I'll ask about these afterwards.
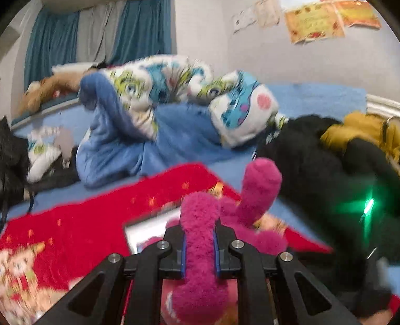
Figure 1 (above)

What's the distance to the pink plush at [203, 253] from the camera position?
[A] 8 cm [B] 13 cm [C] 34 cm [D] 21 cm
[A] 8 cm

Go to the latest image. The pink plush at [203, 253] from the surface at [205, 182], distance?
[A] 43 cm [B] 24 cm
[A] 43 cm

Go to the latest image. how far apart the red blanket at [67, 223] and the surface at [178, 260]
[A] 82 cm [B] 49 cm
[B] 49 cm

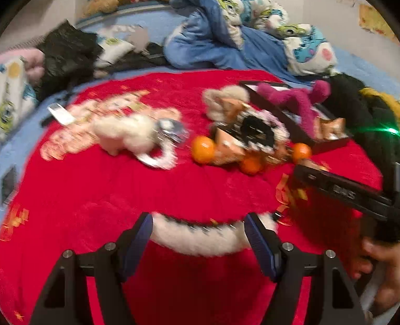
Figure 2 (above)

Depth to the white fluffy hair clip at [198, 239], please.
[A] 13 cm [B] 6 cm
[A] 13 cm

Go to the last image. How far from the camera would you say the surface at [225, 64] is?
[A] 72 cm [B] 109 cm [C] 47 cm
[A] 72 cm

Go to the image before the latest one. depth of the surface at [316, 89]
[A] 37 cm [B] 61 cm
[B] 61 cm

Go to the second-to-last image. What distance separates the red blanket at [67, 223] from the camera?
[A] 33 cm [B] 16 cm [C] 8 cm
[A] 33 cm

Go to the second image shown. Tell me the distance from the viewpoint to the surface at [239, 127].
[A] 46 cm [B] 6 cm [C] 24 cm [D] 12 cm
[C] 24 cm

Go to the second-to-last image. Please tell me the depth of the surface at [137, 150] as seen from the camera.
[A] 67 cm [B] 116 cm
[A] 67 cm

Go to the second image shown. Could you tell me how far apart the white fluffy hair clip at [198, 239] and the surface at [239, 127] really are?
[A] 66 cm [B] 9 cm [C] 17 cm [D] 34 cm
[C] 17 cm

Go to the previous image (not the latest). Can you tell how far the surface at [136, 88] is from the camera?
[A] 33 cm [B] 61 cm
[B] 61 cm

